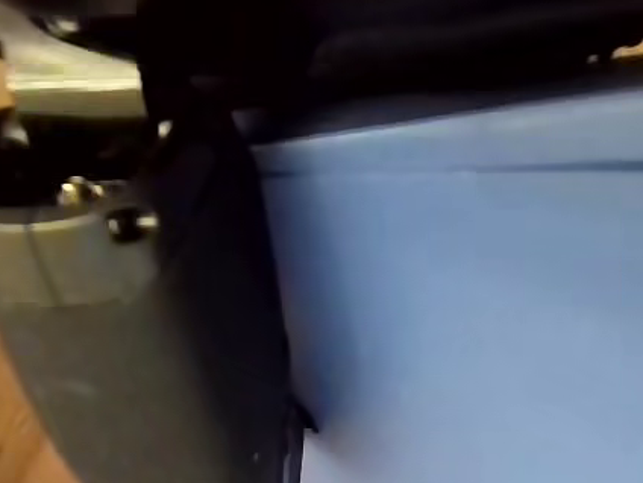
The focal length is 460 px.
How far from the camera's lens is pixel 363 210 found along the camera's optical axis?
69 mm

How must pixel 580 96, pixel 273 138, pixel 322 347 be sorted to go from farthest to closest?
pixel 322 347
pixel 273 138
pixel 580 96

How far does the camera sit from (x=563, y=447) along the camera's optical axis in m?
0.07

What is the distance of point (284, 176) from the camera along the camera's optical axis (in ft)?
0.25

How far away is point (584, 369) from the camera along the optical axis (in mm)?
57

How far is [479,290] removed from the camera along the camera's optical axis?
62mm

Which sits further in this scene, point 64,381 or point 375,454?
point 375,454

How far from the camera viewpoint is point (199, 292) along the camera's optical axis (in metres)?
0.06

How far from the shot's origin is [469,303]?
65mm

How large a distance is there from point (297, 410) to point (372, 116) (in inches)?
2.85

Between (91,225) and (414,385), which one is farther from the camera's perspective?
(414,385)

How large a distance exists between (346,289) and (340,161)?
0.080 ft

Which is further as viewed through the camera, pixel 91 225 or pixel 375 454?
pixel 375 454

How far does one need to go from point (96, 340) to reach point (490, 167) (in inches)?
2.08

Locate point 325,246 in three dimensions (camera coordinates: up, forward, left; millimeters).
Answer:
(-1, 79, -1)

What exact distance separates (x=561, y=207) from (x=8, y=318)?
0.07 meters

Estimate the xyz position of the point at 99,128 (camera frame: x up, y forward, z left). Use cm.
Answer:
(1.4, 5.7, 2.7)

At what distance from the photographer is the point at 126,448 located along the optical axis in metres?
0.07

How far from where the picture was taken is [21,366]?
6.2 centimetres

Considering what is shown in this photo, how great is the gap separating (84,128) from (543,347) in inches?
2.56

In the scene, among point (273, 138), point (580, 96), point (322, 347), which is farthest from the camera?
point (322, 347)

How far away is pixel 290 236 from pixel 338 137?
2.5 cm

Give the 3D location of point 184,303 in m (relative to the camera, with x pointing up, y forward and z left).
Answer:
(-0.008, 0.059, 0.017)
